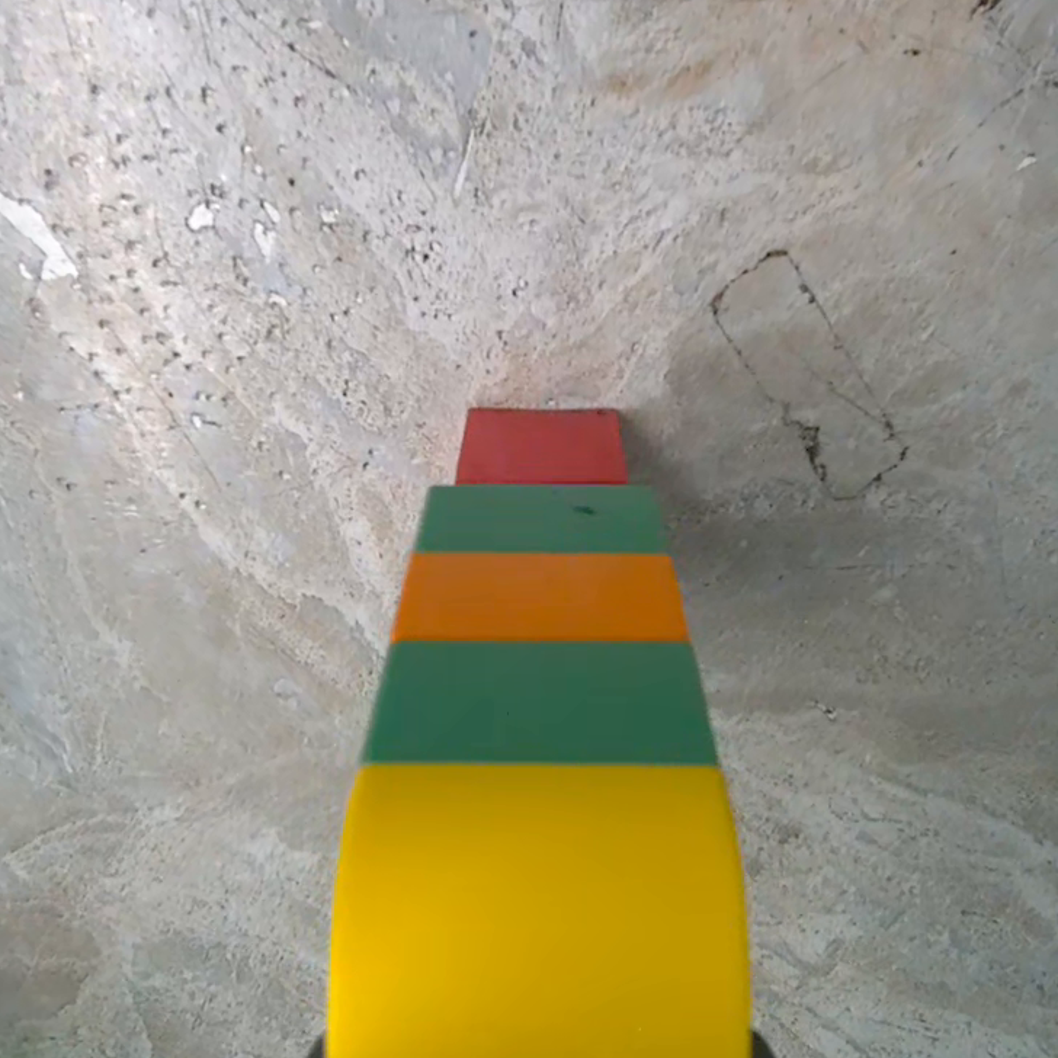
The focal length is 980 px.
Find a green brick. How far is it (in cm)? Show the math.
Location: (470, 699)
Endpoints: (377, 702), (704, 704)
Size in pixels = sqrt((704 - 377)**2 + (704 - 702)**2) = 327 px
Real size ~ 3.1 cm
Depth = focal length * real size / size in pixels = 980 * 3.1 / 327 = 9.3 cm
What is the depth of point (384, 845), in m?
0.081
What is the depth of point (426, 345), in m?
0.206
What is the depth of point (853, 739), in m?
0.246
